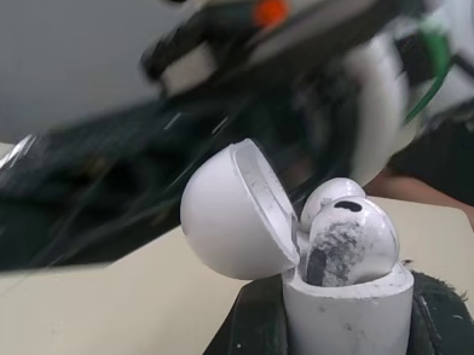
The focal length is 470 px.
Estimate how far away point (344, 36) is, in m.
0.100
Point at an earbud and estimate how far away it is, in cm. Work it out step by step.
Location: (352, 238)
Edges: (308, 242), (398, 242)
Size in pixels = 398 - 308 = 90 px
Actual size ≈ 1.4 cm
Depth = focal length · actual size / size in pixels = 470 · 1.4 / 90 = 7.3 cm
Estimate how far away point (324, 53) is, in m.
0.104
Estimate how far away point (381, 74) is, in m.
0.123
